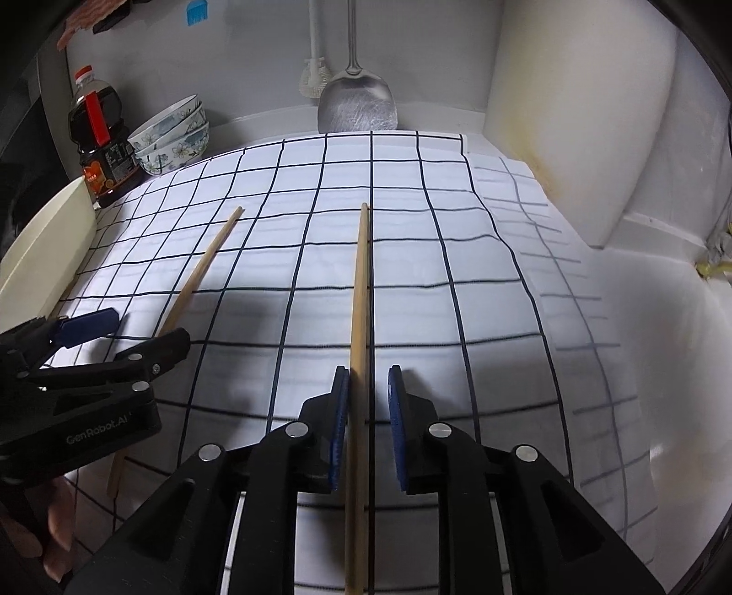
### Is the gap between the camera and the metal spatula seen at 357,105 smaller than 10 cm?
No.

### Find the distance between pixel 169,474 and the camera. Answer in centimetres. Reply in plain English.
The distance from the camera to pixel 169,474 is 9.7 cm.

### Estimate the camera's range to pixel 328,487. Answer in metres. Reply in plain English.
Pixel 328,487 is at a depth of 0.064 m.

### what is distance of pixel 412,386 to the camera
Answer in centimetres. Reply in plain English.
From the viewpoint of this photo, pixel 412,386 is 12.8 cm away.

